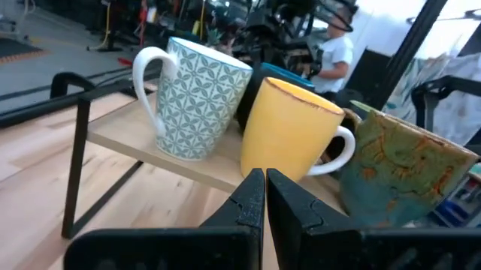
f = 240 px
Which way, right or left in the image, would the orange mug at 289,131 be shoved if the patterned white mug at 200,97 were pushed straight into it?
right
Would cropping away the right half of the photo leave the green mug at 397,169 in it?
no
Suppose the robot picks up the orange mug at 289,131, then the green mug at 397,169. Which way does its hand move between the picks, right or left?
right
